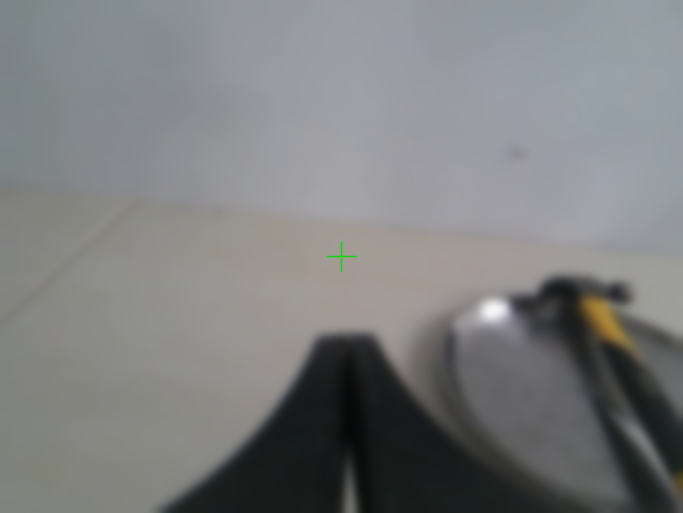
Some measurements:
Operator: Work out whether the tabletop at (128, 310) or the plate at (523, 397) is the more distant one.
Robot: It's the tabletop.
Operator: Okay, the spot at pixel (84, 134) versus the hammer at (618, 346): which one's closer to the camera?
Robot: The hammer at (618, 346) is closer to the camera.
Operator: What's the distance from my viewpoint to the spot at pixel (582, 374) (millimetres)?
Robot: I'd estimate 481 mm.
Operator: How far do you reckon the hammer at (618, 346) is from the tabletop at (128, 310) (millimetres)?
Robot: I get 467 mm.
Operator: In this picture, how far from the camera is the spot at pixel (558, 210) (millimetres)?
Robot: About 696 mm from the camera.
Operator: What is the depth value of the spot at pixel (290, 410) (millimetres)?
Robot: Its depth is about 83 mm.
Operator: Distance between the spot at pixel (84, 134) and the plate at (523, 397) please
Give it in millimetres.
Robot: Around 636 mm.
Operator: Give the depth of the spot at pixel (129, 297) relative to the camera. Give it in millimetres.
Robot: That's 554 mm.
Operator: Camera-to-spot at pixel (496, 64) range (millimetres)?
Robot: It's about 618 mm away.
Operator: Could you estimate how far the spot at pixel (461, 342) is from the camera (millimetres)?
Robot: 500 mm from the camera.
